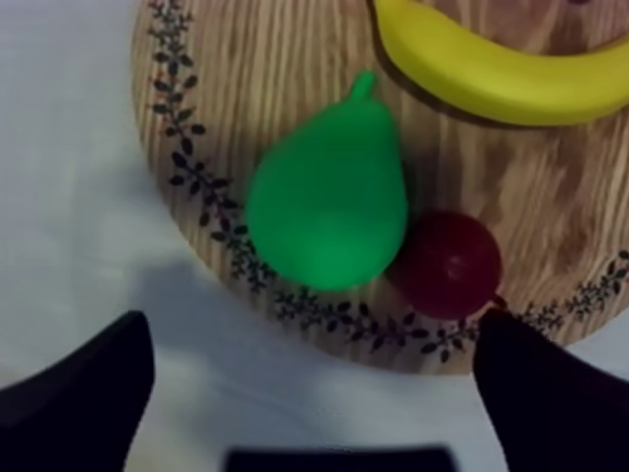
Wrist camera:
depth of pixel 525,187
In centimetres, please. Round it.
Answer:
about 24 cm
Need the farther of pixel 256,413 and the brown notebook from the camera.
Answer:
not in this picture
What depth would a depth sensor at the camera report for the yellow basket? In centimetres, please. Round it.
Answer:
not found
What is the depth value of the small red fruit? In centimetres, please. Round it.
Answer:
about 21 cm
